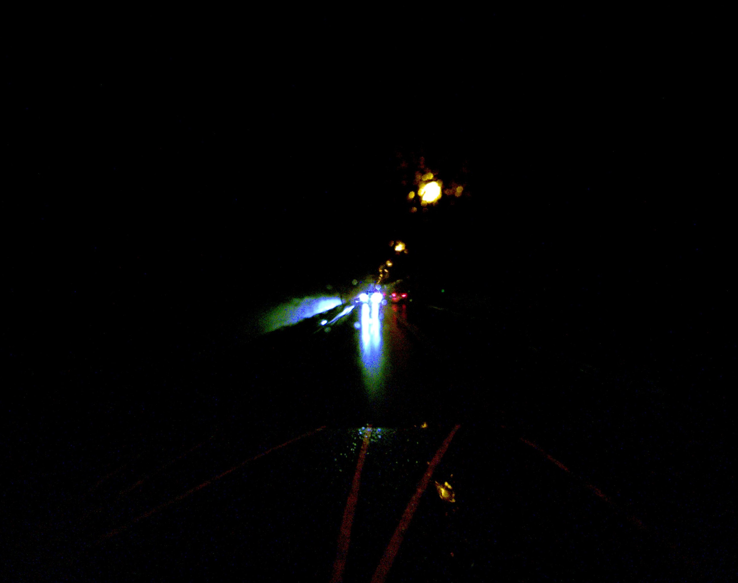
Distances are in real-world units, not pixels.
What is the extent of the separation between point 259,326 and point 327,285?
1267 cm

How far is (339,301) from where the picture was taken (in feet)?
88.7

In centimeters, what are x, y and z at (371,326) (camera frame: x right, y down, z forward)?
(7, 151, 1214)

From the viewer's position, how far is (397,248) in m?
19.6

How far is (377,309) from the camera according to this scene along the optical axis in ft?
77.7

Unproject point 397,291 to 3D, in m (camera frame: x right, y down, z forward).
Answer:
(3.35, -0.39, 32.18)

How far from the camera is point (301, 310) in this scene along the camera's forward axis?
12897mm

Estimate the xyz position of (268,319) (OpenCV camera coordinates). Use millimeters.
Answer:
(-3418, 845, 8717)

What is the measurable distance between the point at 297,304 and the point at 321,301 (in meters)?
5.41

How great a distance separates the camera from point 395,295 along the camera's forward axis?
105ft

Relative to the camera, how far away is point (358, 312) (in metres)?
20.4

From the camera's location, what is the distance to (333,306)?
72.6 feet

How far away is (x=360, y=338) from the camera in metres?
9.25

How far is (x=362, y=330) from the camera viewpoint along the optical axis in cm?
1111
